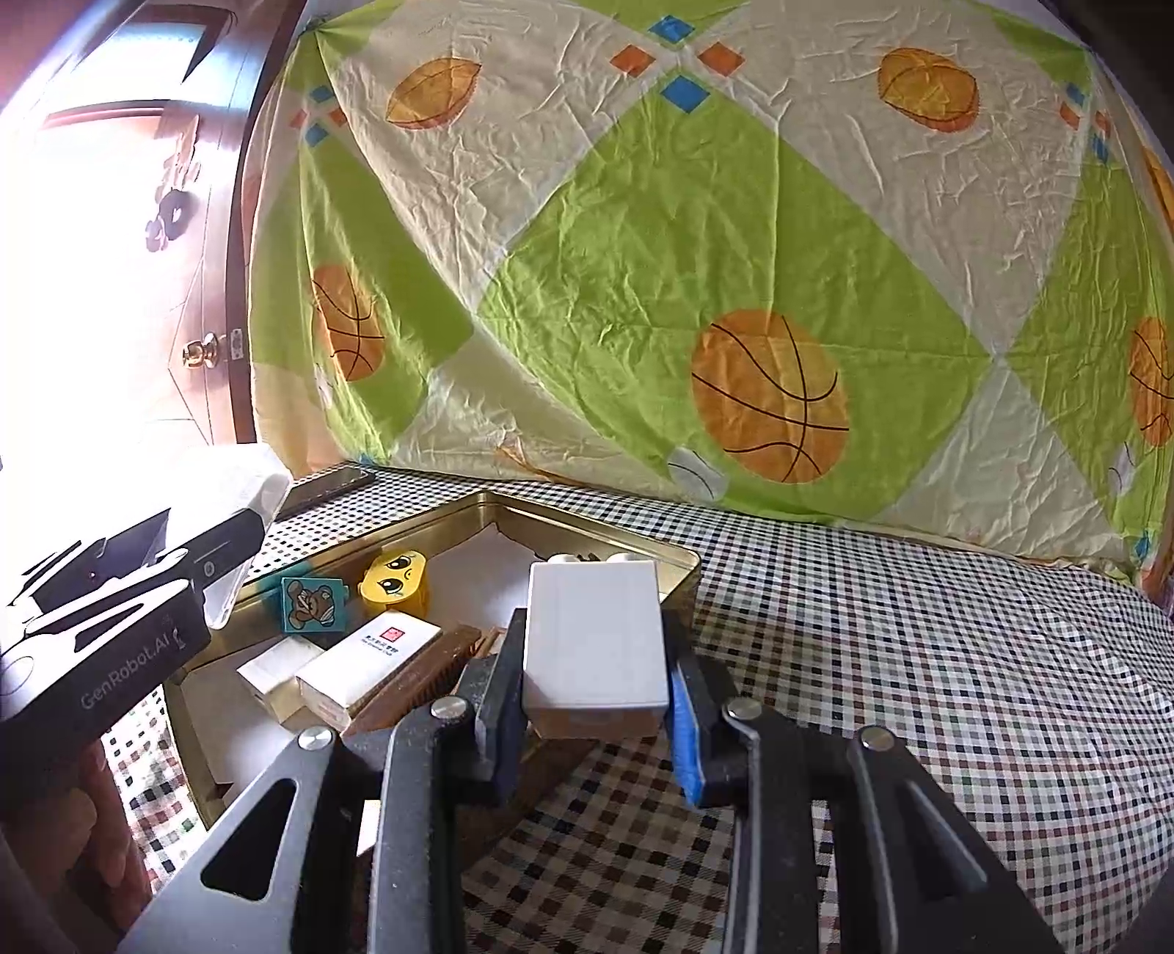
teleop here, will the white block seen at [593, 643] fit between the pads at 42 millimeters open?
yes
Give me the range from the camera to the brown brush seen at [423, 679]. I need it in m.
0.190 meters
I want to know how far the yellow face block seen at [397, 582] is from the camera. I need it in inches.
10.1 inches
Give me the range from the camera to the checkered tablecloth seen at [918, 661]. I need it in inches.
9.2 inches
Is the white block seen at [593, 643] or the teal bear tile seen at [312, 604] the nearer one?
the white block
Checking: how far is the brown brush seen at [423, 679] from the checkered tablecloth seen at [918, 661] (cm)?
30.3 centimeters
